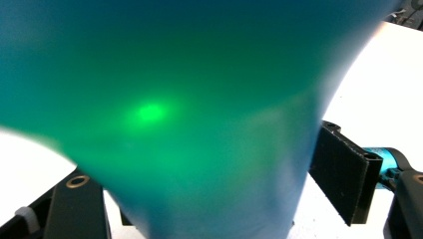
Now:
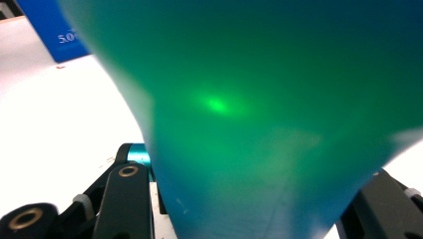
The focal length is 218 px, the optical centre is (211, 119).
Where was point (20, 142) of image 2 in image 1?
[17, 156]
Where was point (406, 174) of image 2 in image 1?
[409, 151]
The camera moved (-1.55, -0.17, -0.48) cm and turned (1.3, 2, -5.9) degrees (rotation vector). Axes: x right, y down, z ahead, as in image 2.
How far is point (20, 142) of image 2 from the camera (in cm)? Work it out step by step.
In image 1: (17, 156)
Lens distortion: small
Without the rotation = (17, 156) rotated by (-1.3, -2, 5.9) degrees = (-1, 141)
Parallax in x = -1 − 20 = -21 px
Pixels from centre = -1 − 211 = -212 px
Depth = (focal length × move right − pixels from centre × move ahead) ÷ parallax = (218 × (-1.55) − (-212) × (-0.48)) ÷ (-21) = (-337.9 − 101.76) ÷ (-21) = -439.66 ÷ (-21) = 20.9 cm
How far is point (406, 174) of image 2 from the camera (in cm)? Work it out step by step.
In image 1: (409, 151)
Lens distortion: small
Without the rotation = (409, 151) rotated by (-1.3, -2, 5.9) degrees = (392, 174)
Parallax in x = 392 − 406 = -14 px
Pixels from centre = 392 − 211 = 181 px
Depth = (focal length × move right − pixels from centre × move ahead) ÷ parallax = (218 × (-1.55) − 181 × (-0.48)) ÷ (-14) = (-337.9 − (-86.88)) ÷ (-14) = -251.02 ÷ (-14) = 17.9 cm
